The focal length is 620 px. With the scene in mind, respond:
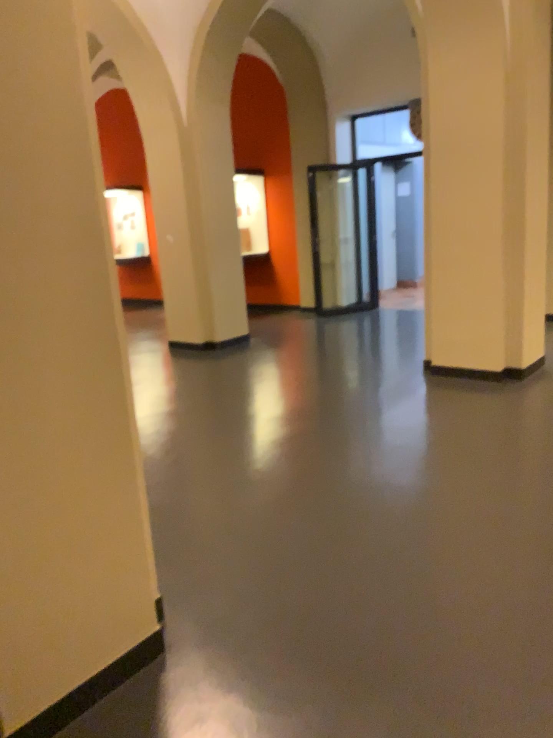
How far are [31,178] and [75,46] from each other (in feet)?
1.42

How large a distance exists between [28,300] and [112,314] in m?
0.27

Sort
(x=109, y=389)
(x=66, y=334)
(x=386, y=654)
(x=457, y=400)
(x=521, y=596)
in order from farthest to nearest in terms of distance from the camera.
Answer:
1. (x=457, y=400)
2. (x=521, y=596)
3. (x=386, y=654)
4. (x=109, y=389)
5. (x=66, y=334)

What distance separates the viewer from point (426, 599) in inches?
89.1

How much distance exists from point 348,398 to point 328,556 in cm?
232

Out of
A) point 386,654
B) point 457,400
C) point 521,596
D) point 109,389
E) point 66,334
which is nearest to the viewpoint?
point 66,334

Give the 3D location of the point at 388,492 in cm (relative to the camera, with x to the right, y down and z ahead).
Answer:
(58, 67, 317)

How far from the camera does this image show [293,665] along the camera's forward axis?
1973mm

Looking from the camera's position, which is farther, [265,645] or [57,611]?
[265,645]

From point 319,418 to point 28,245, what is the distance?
3057mm

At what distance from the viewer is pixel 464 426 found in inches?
160

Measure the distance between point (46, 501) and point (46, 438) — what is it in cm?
18

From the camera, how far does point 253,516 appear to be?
301 centimetres

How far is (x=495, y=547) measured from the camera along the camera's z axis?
2568mm

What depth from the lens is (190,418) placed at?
4.57m

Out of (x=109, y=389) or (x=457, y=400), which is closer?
(x=109, y=389)

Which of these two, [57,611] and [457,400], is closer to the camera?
[57,611]

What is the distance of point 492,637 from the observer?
2043 mm

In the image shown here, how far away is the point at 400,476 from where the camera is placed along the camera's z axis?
3373 millimetres

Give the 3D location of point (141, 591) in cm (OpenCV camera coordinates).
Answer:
(-43, 74, 200)

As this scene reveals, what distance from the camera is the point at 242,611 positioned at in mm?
2273

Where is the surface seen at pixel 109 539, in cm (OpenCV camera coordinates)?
(-50, 54, 187)

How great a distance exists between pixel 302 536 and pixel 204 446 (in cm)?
134
